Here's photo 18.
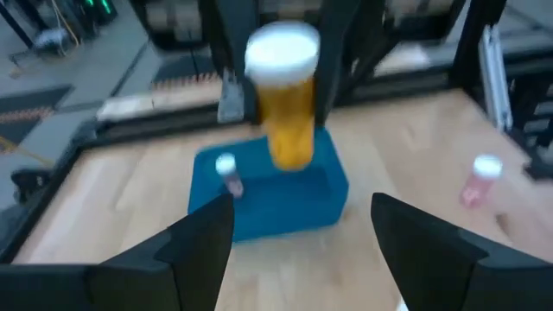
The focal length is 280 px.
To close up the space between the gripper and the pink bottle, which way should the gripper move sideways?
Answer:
right
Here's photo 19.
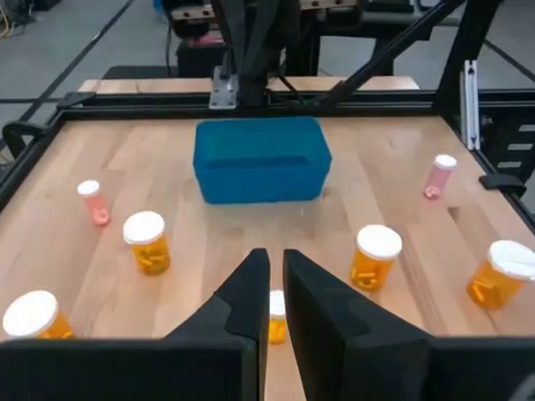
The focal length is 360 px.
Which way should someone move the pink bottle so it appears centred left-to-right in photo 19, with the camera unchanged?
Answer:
right
